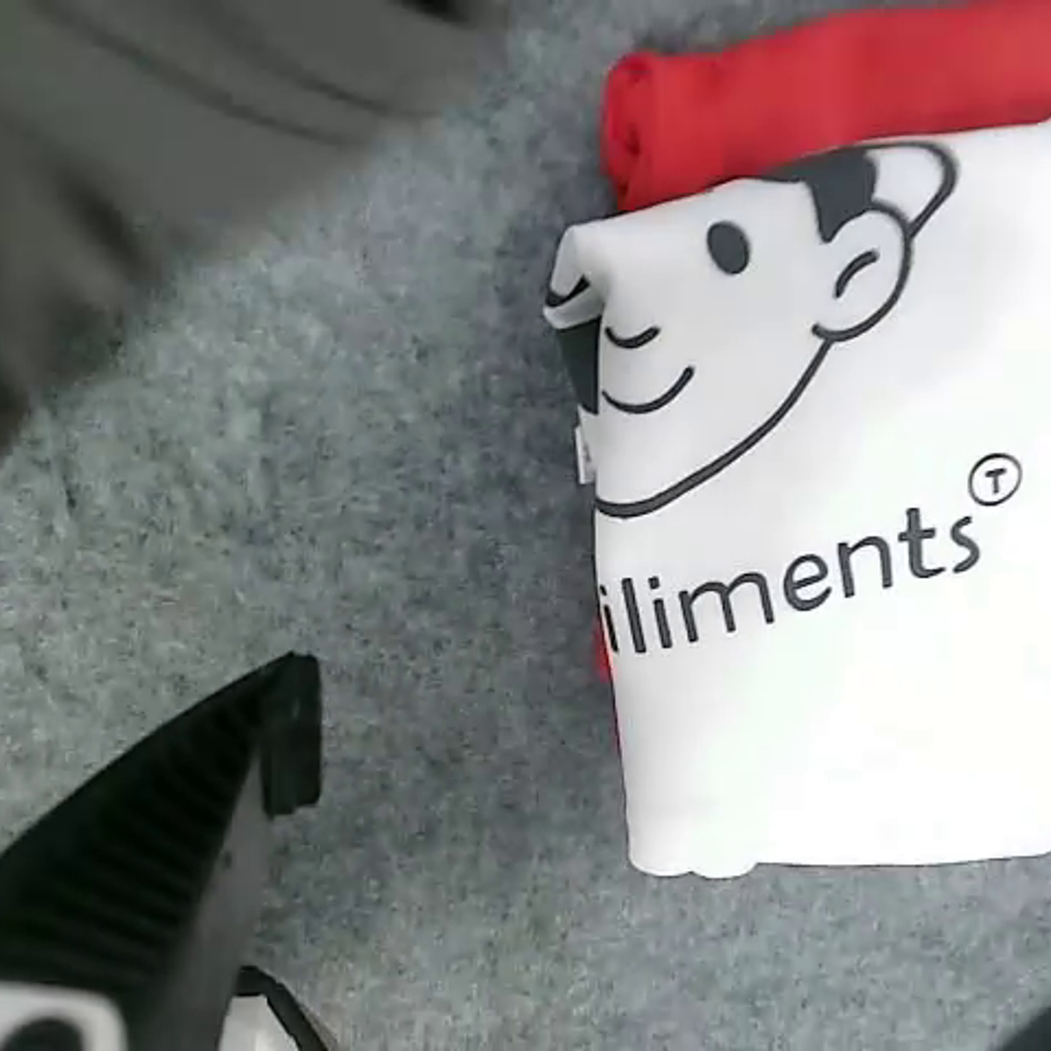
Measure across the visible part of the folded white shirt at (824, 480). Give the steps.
Real size ≈ 16.3 cm
Edge pixels: (805, 165), (849, 862)
Apparent size = √((849 - 805)² + (862 - 165)²) = 698 px
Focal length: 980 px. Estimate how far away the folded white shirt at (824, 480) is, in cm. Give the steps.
Distance = focal length × real size / apparent size = 980 × 16.3 / 698 = 22.9 cm
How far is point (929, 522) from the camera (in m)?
0.22
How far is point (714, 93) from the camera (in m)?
0.21
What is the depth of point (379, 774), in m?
0.27
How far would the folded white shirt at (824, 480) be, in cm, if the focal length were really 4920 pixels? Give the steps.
Distance = focal length × real size / apparent size = 4920 × 16.3 / 698 = 114.9 cm
